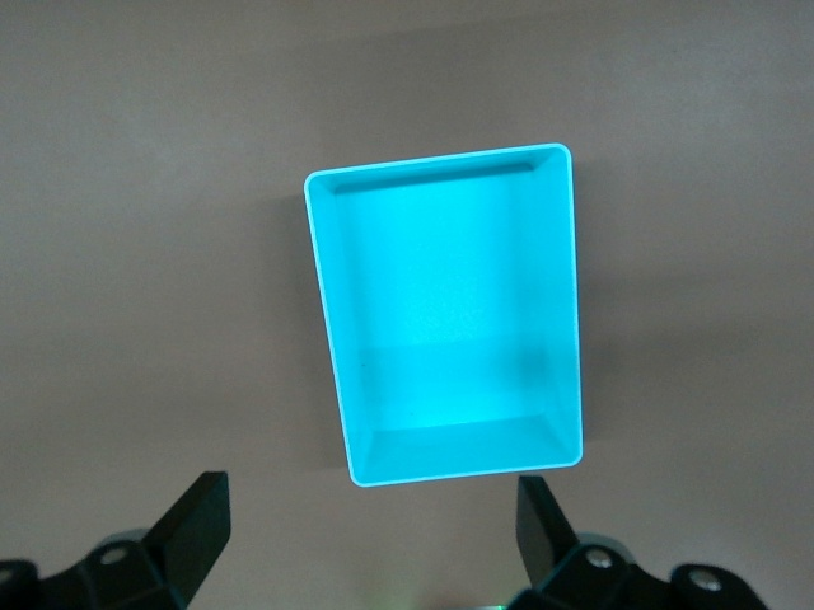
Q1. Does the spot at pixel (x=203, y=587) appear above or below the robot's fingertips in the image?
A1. below

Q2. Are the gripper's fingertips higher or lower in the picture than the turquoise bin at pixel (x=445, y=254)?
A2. lower

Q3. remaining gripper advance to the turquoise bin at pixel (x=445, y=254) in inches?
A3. 15.5

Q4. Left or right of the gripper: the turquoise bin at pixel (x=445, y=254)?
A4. right

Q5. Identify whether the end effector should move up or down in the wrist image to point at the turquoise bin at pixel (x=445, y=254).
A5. up

